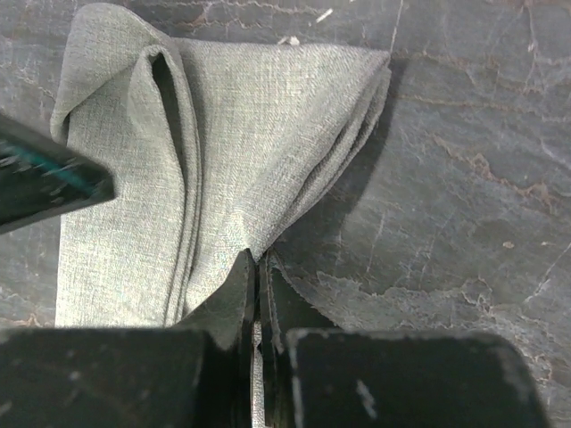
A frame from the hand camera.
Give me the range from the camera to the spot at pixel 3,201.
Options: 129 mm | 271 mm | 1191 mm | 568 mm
129 mm
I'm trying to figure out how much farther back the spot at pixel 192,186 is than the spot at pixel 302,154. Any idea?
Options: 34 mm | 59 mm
34 mm
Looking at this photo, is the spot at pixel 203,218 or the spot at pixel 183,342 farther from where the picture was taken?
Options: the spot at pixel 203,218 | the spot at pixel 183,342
the spot at pixel 203,218
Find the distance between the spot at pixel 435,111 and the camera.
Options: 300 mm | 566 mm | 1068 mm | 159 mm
159 mm
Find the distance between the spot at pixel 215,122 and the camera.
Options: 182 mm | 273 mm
182 mm
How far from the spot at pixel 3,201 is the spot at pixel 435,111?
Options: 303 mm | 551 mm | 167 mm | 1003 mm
167 mm
